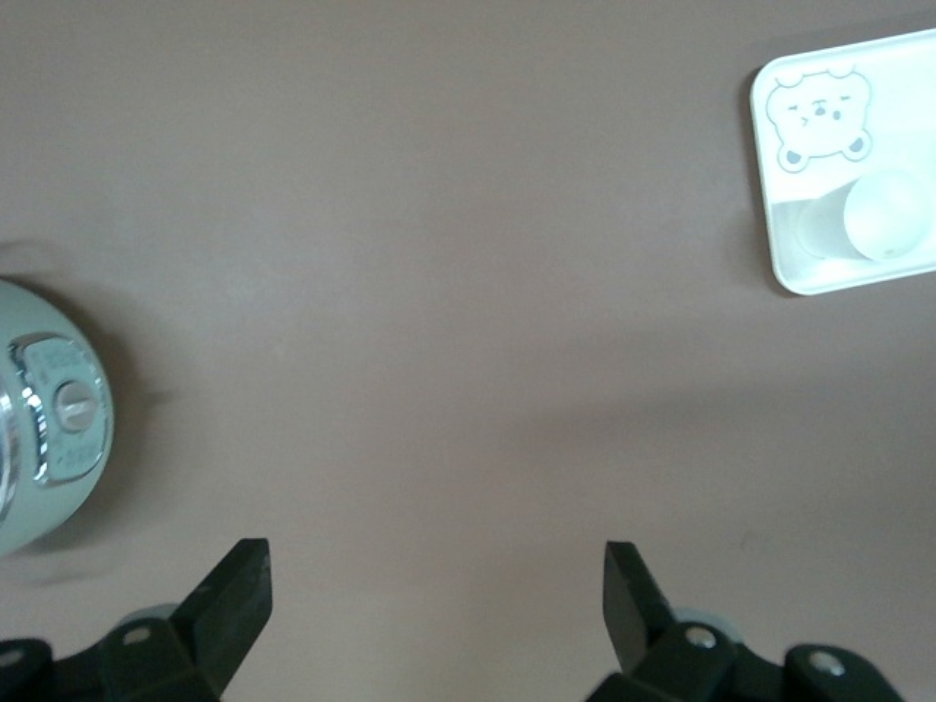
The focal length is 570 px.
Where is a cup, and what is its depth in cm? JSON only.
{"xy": [884, 220], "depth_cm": 46.4}
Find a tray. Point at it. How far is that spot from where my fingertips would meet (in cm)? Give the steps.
Where the fingertips would meet: at (437, 571), depth ~ 16.4 cm
Tray: at (774, 220), depth ~ 53.8 cm
Ahead = object depth - fingertip depth = 53.8 - 16.4 = 37.4 cm
Right of the fingertips ~ 29.9 cm
Down from the fingertips ~ -19.3 cm
Distance = sqrt(ahead**2 + right**2 + down**2) = sqrt(37.4**2 + 29.9**2 + (-19.3)**2) = 51.6 cm
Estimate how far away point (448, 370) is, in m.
0.543
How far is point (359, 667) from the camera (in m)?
0.568
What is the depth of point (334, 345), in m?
0.536
